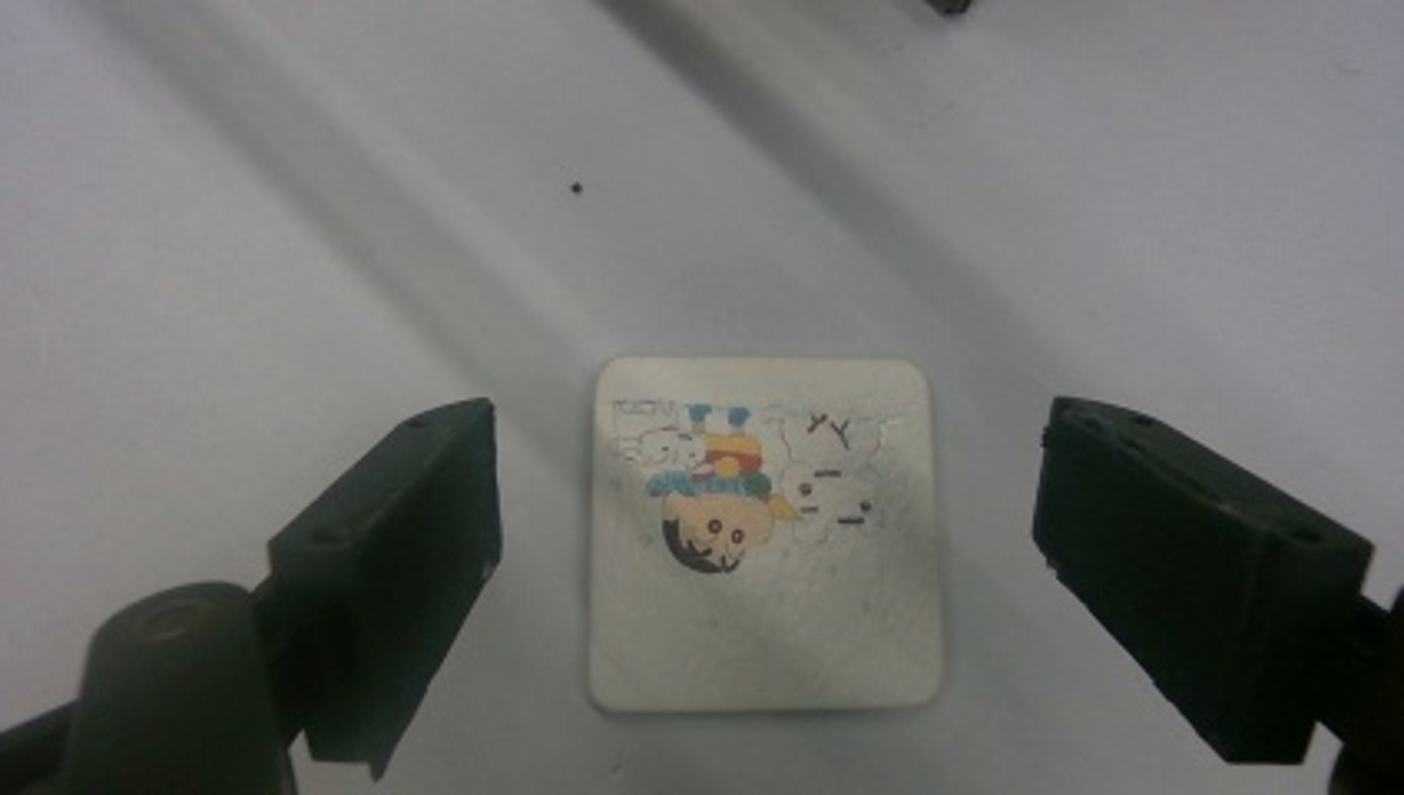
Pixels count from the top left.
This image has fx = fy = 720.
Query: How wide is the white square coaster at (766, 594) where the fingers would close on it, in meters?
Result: Somewhere near 0.06 m.
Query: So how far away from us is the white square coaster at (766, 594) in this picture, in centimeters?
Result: Estimated at 12 cm.
